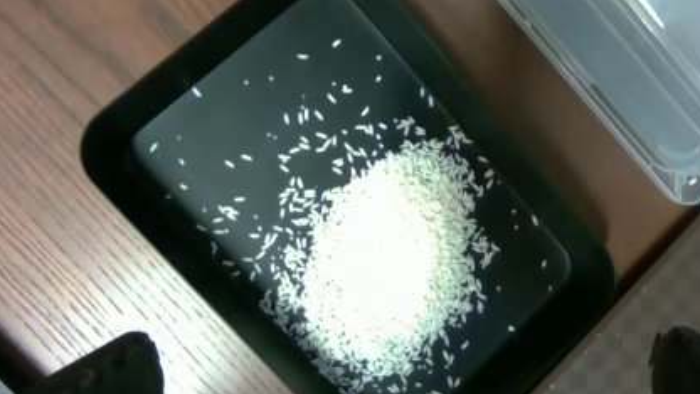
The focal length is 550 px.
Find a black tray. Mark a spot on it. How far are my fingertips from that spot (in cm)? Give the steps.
Where the fingertips would meet: pixel (398, 359), depth ≈ 9.5 cm
Black tray: pixel (199, 115), depth ≈ 32.6 cm
Ahead = object depth - fingertip depth = 32.6 - 9.5 = 23.1 cm
Right of the fingertips ≈ -12.1 cm
Down from the fingertips ≈ -6.4 cm
Straight-line distance = √(ahead² + right² + down²) = √(23.1² + (-12.1)² + (-6.4)²) = 26.9 cm
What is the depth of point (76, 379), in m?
0.073
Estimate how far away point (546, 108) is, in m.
0.362
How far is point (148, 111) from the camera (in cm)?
31.8
